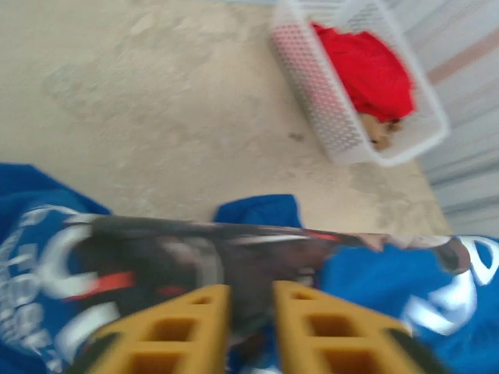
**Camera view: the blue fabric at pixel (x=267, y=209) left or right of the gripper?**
Right for the blue fabric at pixel (x=267, y=209).

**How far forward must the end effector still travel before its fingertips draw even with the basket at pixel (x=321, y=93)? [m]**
It's 0.42 meters.

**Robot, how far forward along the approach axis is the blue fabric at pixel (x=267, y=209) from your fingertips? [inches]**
Around 12 inches forward.

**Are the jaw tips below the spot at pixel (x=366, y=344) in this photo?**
No.

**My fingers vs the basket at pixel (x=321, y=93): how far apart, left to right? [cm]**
11 centimeters to the right.

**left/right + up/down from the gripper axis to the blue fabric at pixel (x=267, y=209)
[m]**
It's 0.03 meters to the right and 0.14 meters down in the gripper's frame.

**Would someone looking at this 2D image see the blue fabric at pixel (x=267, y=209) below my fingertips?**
No.

